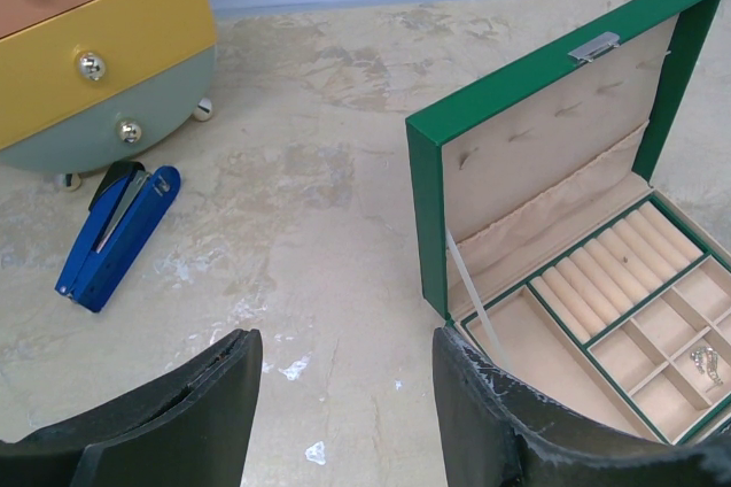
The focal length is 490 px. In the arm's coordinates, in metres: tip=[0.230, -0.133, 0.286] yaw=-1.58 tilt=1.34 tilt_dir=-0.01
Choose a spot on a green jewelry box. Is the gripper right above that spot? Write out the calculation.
Green jewelry box: pixel (577, 277)
Spot straight below the gripper: (360, 456)
Offset right in the image ≈ 0.174 m
Offset up in the image ≈ 0.127 m
Image right, in the arm's axes = (cos(yaw), sin(yaw)) = (cos(-1.58), sin(-1.58)) = (-0.009, -1.000)
Image up, in the arm's axes = (-sin(yaw), cos(yaw)) = (1.000, -0.009)
Move = offset right × image right + offset up × image up = 0.174 × (-0.009, -1.000) + 0.127 × (1.000, -0.009) = (0.125, -0.175) m
Goal = tip + move = (0.230, -0.133) + (0.125, -0.175) = (0.355, -0.308) m
Length of the move = √(0.125² + (-0.175)²) = 0.215 m
Lined up (within 0.02 m)? 0.215 ≥ 0.02, so no
